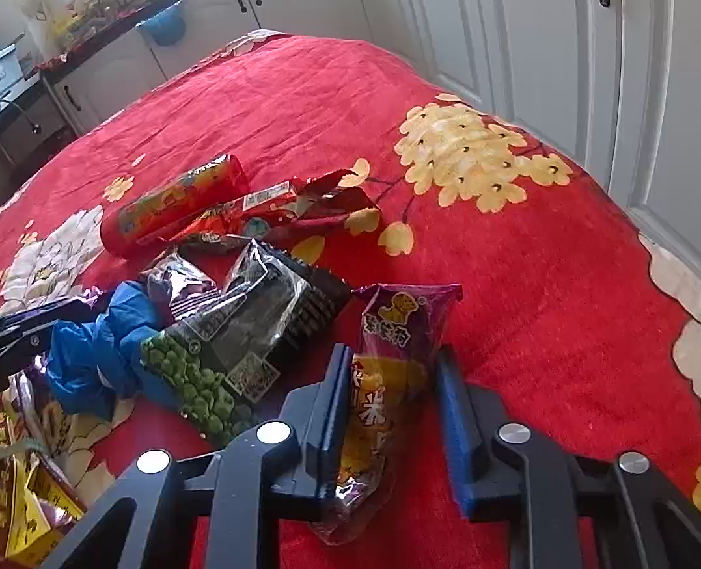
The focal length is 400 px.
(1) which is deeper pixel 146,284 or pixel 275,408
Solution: pixel 146,284
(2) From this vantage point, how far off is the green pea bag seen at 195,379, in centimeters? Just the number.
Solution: 12.3
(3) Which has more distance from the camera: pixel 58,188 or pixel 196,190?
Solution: pixel 58,188
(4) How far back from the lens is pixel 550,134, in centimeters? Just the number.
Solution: 72.8
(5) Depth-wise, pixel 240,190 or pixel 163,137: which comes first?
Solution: pixel 240,190
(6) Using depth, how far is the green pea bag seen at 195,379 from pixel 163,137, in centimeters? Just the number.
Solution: 29.7
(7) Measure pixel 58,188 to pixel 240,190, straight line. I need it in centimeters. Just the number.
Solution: 34.6
